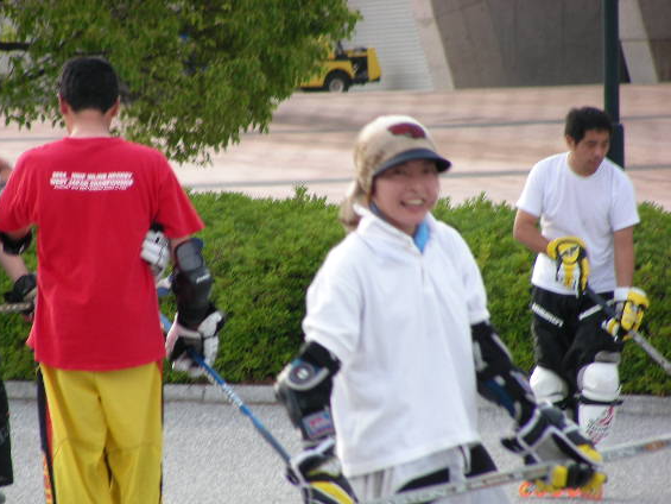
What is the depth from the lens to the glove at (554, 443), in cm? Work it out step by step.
Edges: (529, 419), (598, 494)
Real size across the view ~ 23.5 cm
Size in pixels = sqrt((598 - 529)**2 + (494 - 419)**2) = 102 px
Focal length ~ 8280 px
Depth = focal length * real size / size in pixels = 8280 * 23.5 / 102 = 1907.6 cm
